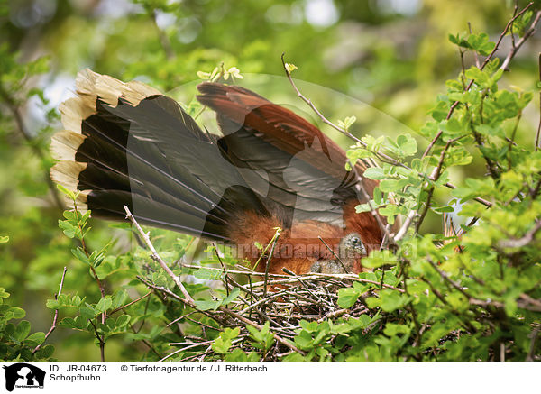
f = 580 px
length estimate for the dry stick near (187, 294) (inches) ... 9.8
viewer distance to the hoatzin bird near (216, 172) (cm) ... 75.2
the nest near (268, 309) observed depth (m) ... 0.693
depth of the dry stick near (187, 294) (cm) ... 61.2
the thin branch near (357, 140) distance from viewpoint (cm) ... 62.2
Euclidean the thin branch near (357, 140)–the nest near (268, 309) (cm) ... 22.9
